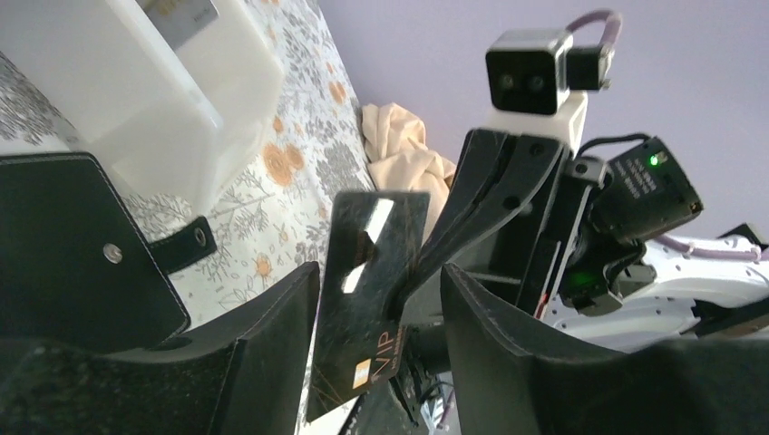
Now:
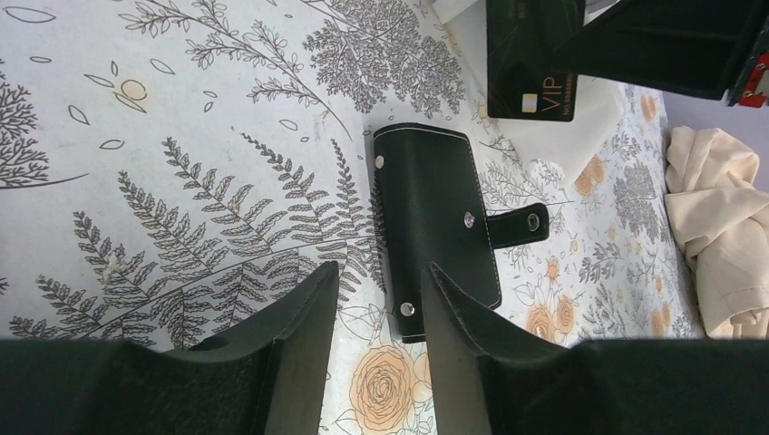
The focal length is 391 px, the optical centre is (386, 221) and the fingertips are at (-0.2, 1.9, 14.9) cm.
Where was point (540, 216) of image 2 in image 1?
[203, 229]
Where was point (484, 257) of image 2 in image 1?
[158, 287]
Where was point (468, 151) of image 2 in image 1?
[104, 176]
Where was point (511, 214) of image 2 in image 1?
[180, 233]
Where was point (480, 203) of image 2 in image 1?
[133, 229]
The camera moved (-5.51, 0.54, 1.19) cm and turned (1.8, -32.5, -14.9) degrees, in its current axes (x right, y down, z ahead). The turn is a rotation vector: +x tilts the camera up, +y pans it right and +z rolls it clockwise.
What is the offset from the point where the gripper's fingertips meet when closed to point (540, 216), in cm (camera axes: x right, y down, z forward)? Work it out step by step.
In image 1: (203, 229)
Lens distortion: small
Without the rotation = (203, 229) rotated by (-1.8, 32.5, 14.9) degrees = (437, 225)
Shift in x = 437 − 540 = -103 px
Pixels from centre = 437 − 386 = 51 px
Depth = (focal length × move right − pixels from centre × move ahead) / shift = (391 × (-5.51) − 51 × 1.19) / (-103) = (-2154.41 − 60.69) / (-103) = -2215.1 / (-103) = 21.5 cm
Right of the camera = (x − centre x) × depth / focal length = (540 − 386) × 21.5 / 391 = 8.5 cm
Down from the camera = (y − centre y) × depth / focal length = (216 − 221) × 21.5 / 391 = -0.3 cm
From the fingertips = (right, down, depth) − fingertips = (8.5, -0.3, 21.5) − (-0.2, 1.9, 14.9) = (8.7, -2.2, 6.6) cm
Between the fingers? no
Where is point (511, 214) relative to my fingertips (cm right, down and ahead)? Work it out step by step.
In image 1: (180, 233)
Lens distortion: small
Without the rotation = (180, 233) rotated by (-1.8, 32.5, 14.9) degrees = (418, 223)
Shift in x = 418 − 511 = -93 px
Pixels from centre = 418 − 386 = 32 px
Depth = (focal length × move right − pixels from centre × move ahead) / shift = (391 × (-5.51) − 32 × 1.19) / (-93) = (-2154.41 − 38.08) / (-93) = -2192.49 / (-93) = 23.6 cm
Right of the camera = (x − centre x) × depth / focal length = (511 − 386) × 23.6 / 391 = 7.5 cm
Down from the camera = (y − centre y) × depth / focal length = (214 − 221) × 23.6 / 391 = -0.4 cm
From the fingertips = (right, down, depth) − fingertips = (7.5, -0.4, 23.6) − (-0.2, 1.9, 14.9) = (7.7, -2.3, 8.7) cm
Between the fingers? no
